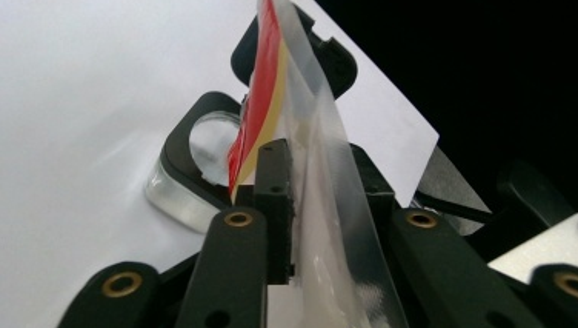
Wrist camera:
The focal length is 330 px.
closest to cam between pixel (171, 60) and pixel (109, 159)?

pixel (109, 159)

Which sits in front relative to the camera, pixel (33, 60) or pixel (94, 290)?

pixel (94, 290)

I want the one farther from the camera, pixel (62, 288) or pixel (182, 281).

pixel (62, 288)

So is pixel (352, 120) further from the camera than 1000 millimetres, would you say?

no

